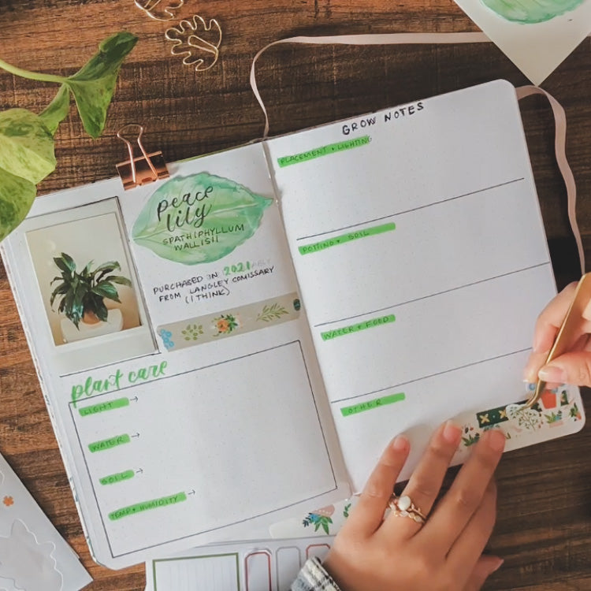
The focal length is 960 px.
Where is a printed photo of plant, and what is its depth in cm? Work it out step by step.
Position in the image: (83, 278)
Edge pixels: (68, 221), (101, 335)
Apparent span = √((101 - 68)² + (335 - 221)²) = 119 px
True span ≈ 6.5 cm
Distance from the camera = focal length · true span / apparent span = 960 · 6.5 / 119 = 52.4 cm
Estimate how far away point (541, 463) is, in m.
0.572
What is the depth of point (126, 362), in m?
0.533
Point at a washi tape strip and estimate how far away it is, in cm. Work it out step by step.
Position in the image: (229, 322)
Edge pixels: (161, 338), (300, 303)
Apparent span = √((300 - 161)² + (338 - 303)²) = 143 px
True span ≈ 8.0 cm
Distance from the camera = focal length · true span / apparent span = 960 · 8.0 / 143 = 53.7 cm
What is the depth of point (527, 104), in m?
0.556
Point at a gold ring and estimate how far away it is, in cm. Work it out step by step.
Position in the image: (406, 508)
Edge pixels: (390, 498), (425, 520)
Apparent span = √((425 - 390)² + (520 - 498)²) = 41 px
True span ≈ 2.4 cm
Distance from the camera = focal length · true span / apparent span = 960 · 2.4 / 41 = 56.2 cm
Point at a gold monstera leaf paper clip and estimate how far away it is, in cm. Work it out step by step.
Position in the image: (196, 42)
Edge pixels: (178, 25), (217, 60)
Apparent span = √((217 - 178)² + (60 - 25)²) = 52 px
True span ≈ 2.9 cm
Distance from the camera = focal length · true span / apparent span = 960 · 2.9 / 52 = 53.5 cm
